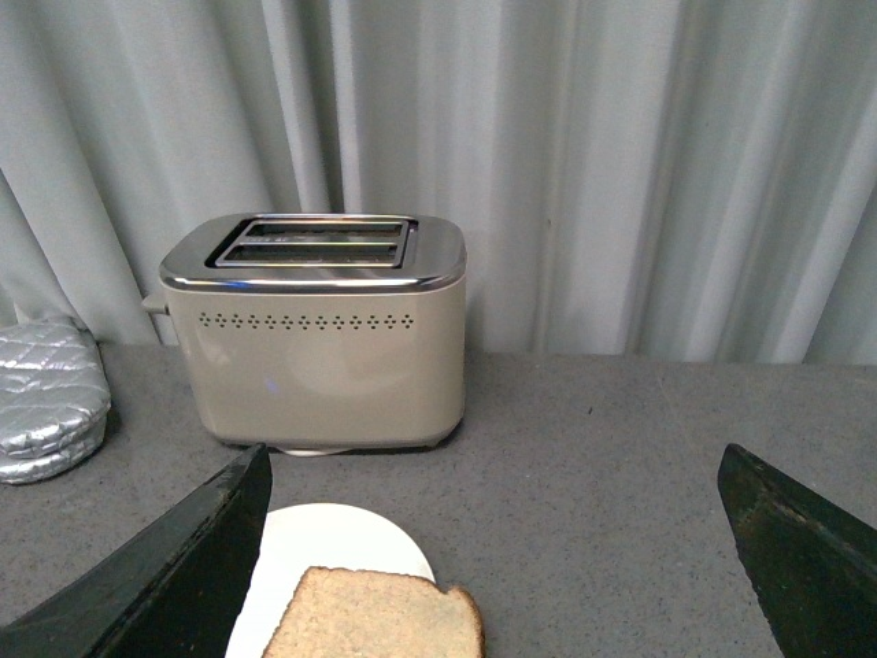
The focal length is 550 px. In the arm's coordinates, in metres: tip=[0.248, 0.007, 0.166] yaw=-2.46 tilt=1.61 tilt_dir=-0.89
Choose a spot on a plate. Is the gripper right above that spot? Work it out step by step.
Plate: pixel (318, 533)
Spot straight below the gripper: below the image
Error right in the image ≈ -0.112 m
Error up in the image ≈ 0.226 m
Image right, in the arm's axes = (cos(yaw), sin(yaw)) = (cos(-2.46), sin(-2.46)) = (-0.777, -0.630)
Image up, in the arm's axes = (-sin(yaw), cos(yaw)) = (0.630, -0.777)
Move = error right * image right + error up * image up = -0.112 * (-0.777, -0.630) + 0.226 * (0.630, -0.777) = (0.229, -0.105) m
New position = tip + move = (0.248, 0.007) + (0.229, -0.105) = (0.477, -0.098) m
Distance to move = sqrt(0.229^2 + (-0.105)^2) = 0.252 m
Lined up (within 0.02 m)? 0.252 >= 0.02, so no
